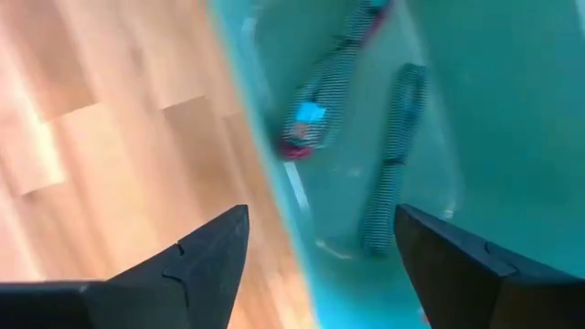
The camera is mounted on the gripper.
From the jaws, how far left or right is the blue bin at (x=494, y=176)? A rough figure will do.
right: 0.15 metres

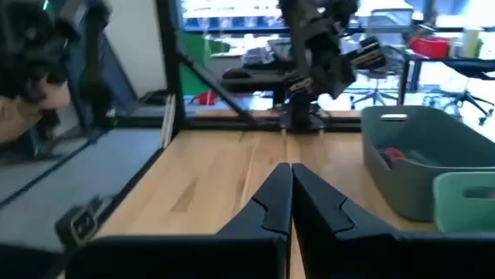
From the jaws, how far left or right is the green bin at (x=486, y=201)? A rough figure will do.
right: 0.30 metres

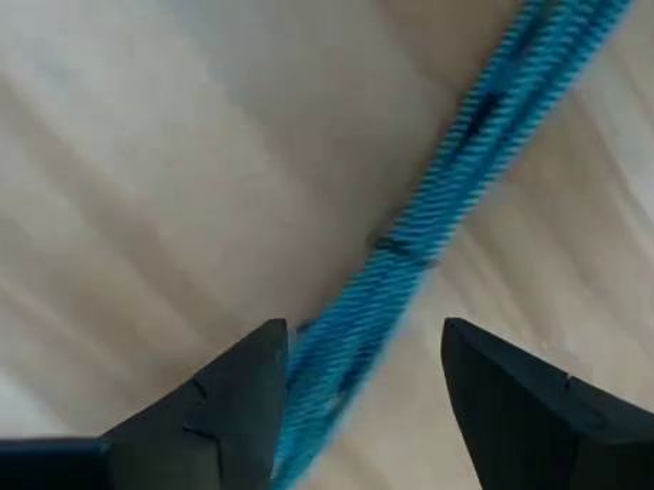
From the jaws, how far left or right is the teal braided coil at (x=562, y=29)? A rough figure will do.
right: 0.05 metres

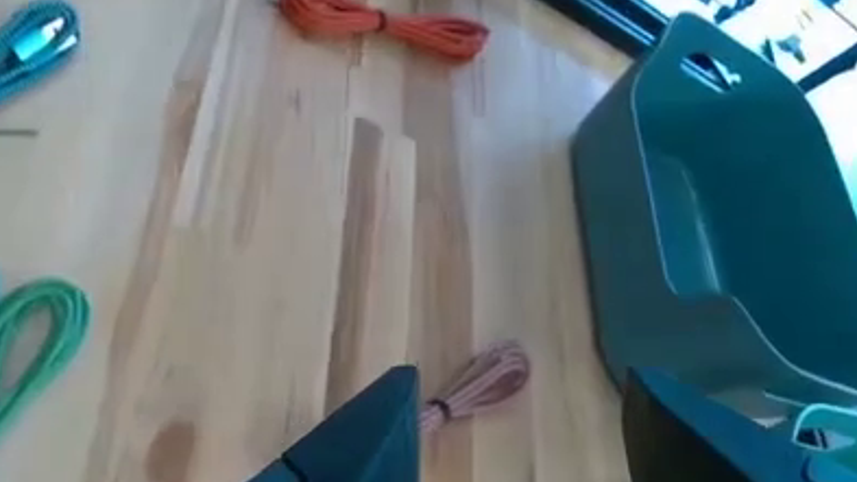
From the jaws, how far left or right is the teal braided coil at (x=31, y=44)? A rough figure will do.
left: 0.20 metres

